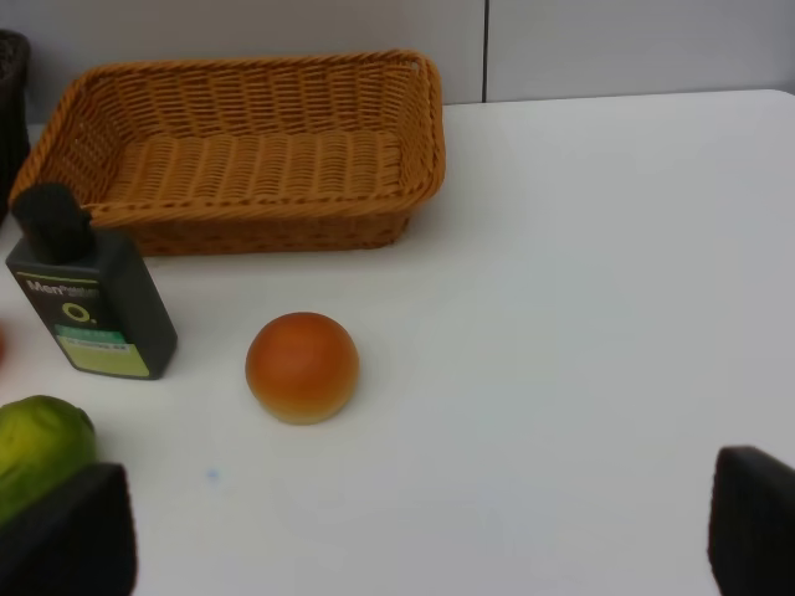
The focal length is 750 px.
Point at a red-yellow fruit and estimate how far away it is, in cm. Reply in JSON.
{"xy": [302, 366], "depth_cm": 41.8}
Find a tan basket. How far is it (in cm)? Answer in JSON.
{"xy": [249, 149], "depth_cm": 63.3}
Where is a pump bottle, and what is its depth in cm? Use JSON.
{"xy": [93, 292], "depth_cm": 40.8}
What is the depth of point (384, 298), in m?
0.51
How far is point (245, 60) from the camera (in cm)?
60.3
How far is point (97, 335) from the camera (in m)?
0.44
